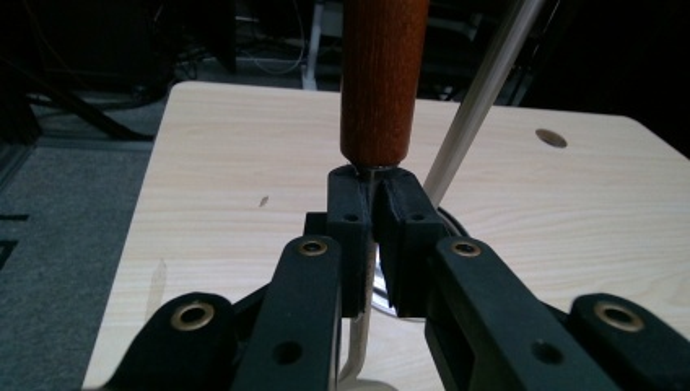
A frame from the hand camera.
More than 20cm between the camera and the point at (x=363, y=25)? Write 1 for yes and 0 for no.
0
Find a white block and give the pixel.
No white block visible.
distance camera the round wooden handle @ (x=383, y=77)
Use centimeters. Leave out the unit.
8.8
